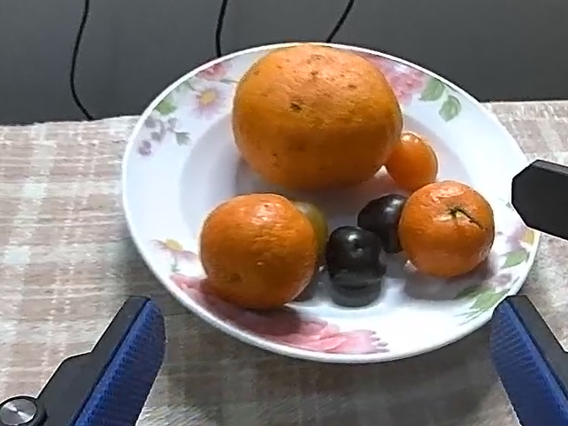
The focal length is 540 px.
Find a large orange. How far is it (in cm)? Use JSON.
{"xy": [258, 249], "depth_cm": 16.1}
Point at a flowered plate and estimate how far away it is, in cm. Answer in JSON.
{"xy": [181, 169], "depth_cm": 22.5}
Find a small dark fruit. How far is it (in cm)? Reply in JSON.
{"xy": [379, 216], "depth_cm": 21.8}
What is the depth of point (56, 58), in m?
0.387
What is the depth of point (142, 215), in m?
0.191
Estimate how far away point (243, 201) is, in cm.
17.0
